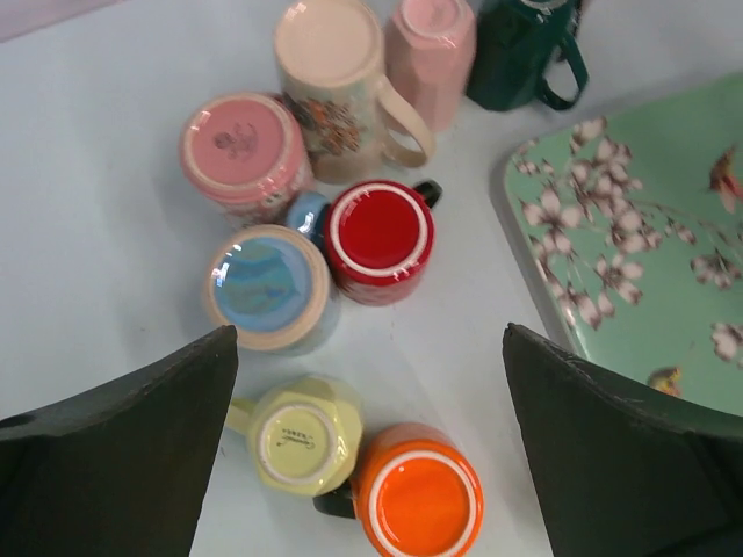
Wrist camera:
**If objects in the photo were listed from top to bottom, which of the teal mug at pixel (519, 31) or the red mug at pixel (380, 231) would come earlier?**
The teal mug.

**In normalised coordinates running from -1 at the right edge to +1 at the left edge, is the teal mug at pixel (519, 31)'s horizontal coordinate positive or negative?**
Negative.

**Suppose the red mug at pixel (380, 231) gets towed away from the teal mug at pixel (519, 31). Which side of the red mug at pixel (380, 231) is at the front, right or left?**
Left.

